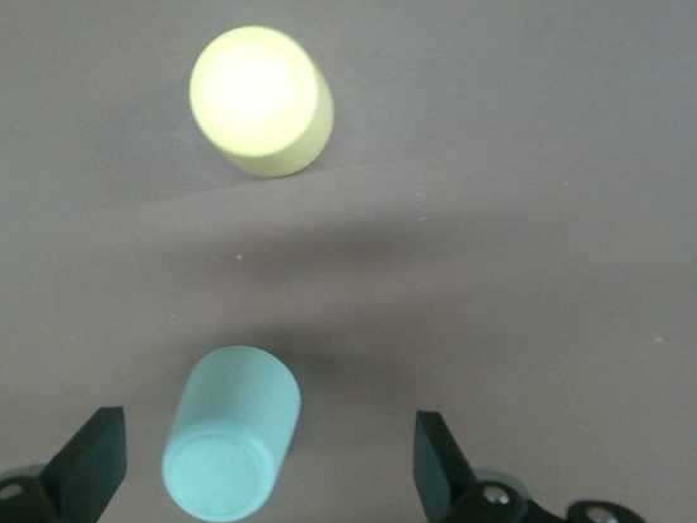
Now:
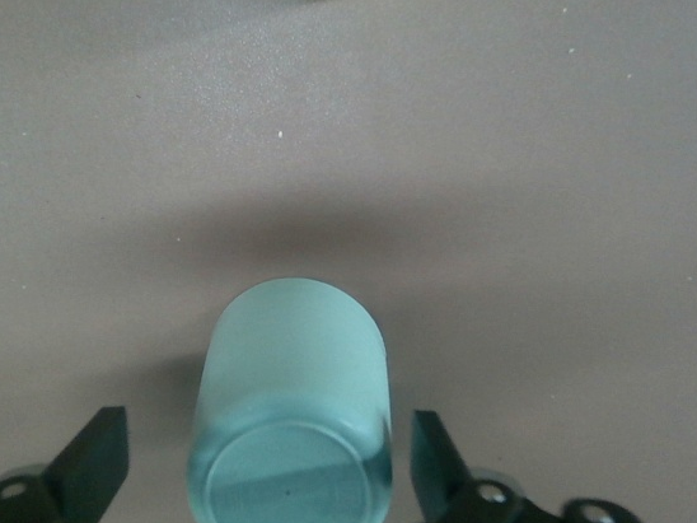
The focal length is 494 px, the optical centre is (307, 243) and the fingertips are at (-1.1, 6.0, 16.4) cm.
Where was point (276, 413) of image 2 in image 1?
[212, 433]
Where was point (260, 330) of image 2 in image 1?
[215, 382]
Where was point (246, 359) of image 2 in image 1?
[202, 400]
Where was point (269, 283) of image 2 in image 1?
[229, 347]
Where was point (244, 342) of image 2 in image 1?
[204, 389]
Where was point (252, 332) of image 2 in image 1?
[210, 383]
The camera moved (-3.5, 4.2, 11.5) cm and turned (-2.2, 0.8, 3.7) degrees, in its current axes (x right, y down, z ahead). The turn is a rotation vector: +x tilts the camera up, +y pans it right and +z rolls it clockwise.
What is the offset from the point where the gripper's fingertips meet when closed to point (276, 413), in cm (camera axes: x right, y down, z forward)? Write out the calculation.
Match in image 1: (212, 433)
Lens distortion: small
Without the rotation = (212, 433) rotated by (2.2, -0.8, -3.7) degrees = (218, 418)
Shift in x = 218 - 276 = -58 px
Pixels from centre = 218 - 307 = -89 px
Depth = (focal length · move right - pixels from centre · move ahead) / shift = (494 · (-3.5) - (-89) · 11.5) / (-58) = (-1729 - (-1023.5)) / (-58) = -705.5 / (-58) = 12.2 cm
Right of the camera = (x - centre x) · depth / focal length = (276 - 307) · 12.2 / 494 = -0.8 cm
Down from the camera = (y - centre y) · depth / focal length = (413 - 243) · 12.2 / 494 = 4.2 cm
From the fingertips = (right, down, depth) - fingertips = (-0.8, 4.2, 12.2) - (-1.1, 6.0, 16.4) = (0.3, -1.8, -4.2) cm
Would the fingertips close on that exact spot? no
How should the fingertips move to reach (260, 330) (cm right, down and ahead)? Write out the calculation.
Match in image 1: (215, 382)
Lens distortion: small
Without the rotation = (215, 382) rotated by (2.2, -0.8, -3.7) degrees = (217, 368)
Shift in x = 217 - 260 = -43 px
Pixels from centre = 217 - 307 = -90 px
Depth = (focal length · move right - pixels from centre · move ahead) / shift = (494 · (-3.5) - (-90) · 11.5) / (-43) = (-1729 - (-1035)) / (-43) = -694 / (-43) = 16.1 cm
Right of the camera = (x - centre x) · depth / focal length = (260 - 307) · 16.1 / 494 = -1.5 cm
Down from the camera = (y - centre y) · depth / focal length = (330 - 243) · 16.1 / 494 = 2.8 cm
From the fingertips = (right, down, depth) - fingertips = (-1.5, 2.8, 16.1) - (-1.1, 6.0, 16.4) = (-0.4, -3.2, -0.3) cm
Would the fingertips close on that exact spot? no
